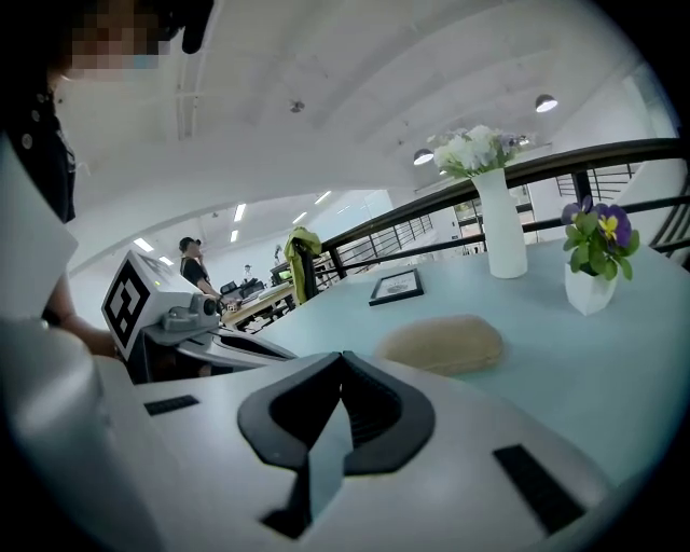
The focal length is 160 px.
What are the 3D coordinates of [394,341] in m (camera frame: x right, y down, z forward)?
(0.065, 0.093, 0.204)

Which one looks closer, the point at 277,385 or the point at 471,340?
the point at 277,385

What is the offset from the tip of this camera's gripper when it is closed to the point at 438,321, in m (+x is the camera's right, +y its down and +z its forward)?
(0.131, 0.014, 0.090)

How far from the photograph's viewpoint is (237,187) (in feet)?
6.74

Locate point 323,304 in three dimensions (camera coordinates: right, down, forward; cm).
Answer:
(-8.5, 12.8, 62.8)

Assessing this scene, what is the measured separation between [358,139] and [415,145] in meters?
1.56

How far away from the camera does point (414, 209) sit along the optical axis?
0.68m

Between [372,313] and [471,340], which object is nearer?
[471,340]

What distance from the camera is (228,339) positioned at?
0.459ft

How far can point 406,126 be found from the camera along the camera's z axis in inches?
117.34

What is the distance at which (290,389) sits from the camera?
61 millimetres

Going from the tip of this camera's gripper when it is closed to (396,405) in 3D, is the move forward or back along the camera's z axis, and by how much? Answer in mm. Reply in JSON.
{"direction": "back", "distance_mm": 51}

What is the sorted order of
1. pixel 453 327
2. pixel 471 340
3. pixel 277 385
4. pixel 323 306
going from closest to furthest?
1. pixel 277 385
2. pixel 471 340
3. pixel 453 327
4. pixel 323 306

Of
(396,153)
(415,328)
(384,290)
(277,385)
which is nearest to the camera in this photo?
(277,385)

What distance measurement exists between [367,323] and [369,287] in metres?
0.25

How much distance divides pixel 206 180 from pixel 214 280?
351.6 cm

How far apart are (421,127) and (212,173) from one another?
14.416 feet

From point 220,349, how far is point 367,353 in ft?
0.76

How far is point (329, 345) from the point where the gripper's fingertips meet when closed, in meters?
0.26

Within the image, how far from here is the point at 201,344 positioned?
0.11m

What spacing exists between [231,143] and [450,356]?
10.332 ft

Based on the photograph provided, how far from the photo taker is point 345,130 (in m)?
2.96

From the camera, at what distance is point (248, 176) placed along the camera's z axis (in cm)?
213.3

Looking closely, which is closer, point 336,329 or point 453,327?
point 453,327

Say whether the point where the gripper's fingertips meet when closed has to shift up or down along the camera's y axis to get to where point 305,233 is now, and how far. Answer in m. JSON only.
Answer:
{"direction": "up", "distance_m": 0.335}

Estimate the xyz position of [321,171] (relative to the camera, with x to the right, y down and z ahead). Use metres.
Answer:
(-0.498, -2.099, 3.086)

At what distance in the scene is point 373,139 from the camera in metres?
3.32
